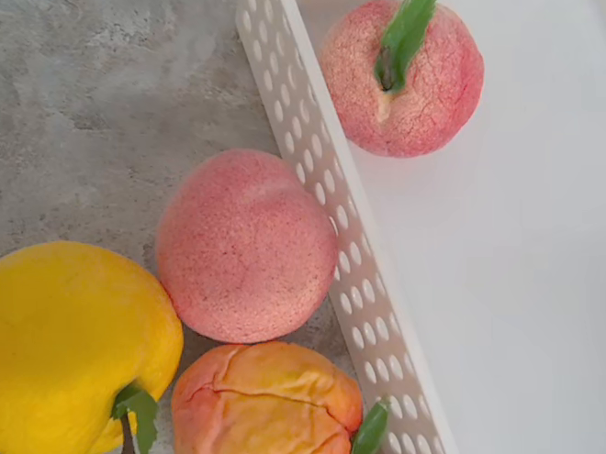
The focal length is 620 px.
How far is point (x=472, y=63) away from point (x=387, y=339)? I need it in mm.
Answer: 116
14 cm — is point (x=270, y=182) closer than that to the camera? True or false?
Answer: false
